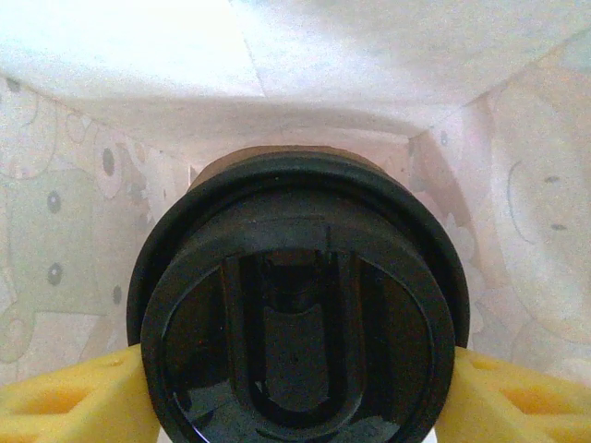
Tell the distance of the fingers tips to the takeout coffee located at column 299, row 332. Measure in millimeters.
21 mm.
